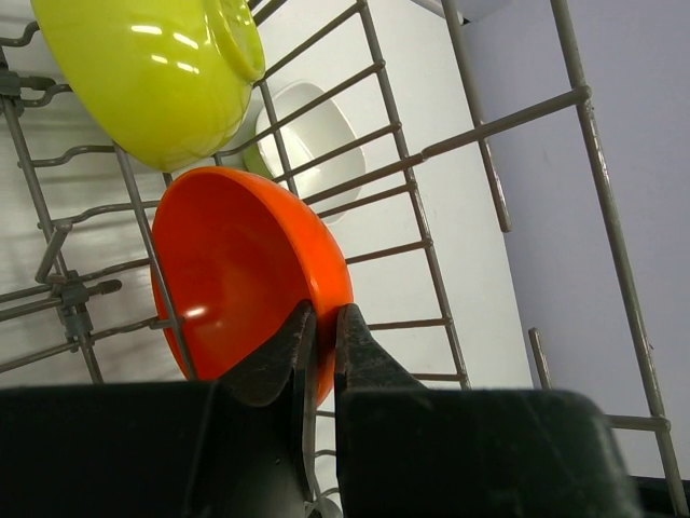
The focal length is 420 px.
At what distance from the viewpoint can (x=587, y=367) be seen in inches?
26.88

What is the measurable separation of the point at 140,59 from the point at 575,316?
708mm

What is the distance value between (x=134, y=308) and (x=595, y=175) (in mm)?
234

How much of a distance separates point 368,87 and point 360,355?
426 mm

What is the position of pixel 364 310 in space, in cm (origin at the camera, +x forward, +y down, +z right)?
(41.3, 4.4, 1.6)

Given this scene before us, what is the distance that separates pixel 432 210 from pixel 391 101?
1.139 feet

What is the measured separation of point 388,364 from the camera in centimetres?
9.1

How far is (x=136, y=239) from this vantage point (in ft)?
0.809

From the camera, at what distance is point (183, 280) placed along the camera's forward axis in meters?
0.211

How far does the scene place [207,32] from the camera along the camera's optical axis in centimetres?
17.1

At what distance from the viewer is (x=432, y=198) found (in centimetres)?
53.7

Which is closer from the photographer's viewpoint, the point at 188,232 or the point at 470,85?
the point at 470,85

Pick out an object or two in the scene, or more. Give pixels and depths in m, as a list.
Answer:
- red-orange bowl (243, 271): 0.212 m

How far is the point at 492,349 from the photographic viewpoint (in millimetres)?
606

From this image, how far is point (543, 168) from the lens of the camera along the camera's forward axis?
0.681 meters

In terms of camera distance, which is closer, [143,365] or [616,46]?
[143,365]

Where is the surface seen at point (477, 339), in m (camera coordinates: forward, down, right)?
(0.574, 0.101, 0.176)

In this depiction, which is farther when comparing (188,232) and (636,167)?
(636,167)
